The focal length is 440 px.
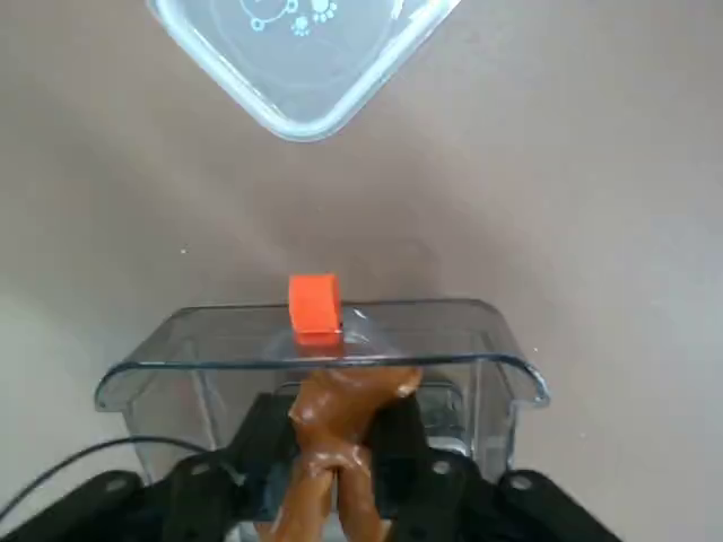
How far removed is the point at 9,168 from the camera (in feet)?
0.83

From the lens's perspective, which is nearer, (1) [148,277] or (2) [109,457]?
(1) [148,277]

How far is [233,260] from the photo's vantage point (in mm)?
266

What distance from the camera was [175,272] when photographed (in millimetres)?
273

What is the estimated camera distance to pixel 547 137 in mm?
223

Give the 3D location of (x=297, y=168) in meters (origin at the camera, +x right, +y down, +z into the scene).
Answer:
(-0.037, -0.059, 0.240)

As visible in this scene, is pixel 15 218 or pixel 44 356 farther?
pixel 44 356

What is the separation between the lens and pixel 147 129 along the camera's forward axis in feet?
0.78

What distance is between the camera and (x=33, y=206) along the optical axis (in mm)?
261

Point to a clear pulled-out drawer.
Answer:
(475,338)

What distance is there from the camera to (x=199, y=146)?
0.783 ft

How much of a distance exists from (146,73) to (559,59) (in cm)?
20.8

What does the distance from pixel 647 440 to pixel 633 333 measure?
0.297ft

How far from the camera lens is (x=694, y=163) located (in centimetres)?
22.2

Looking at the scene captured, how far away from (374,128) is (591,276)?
150mm

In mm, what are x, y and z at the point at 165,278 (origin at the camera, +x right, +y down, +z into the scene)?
(-126, 2, 275)

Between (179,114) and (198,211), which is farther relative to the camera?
(198,211)

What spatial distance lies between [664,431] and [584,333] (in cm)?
10.2

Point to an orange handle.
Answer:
(315,304)
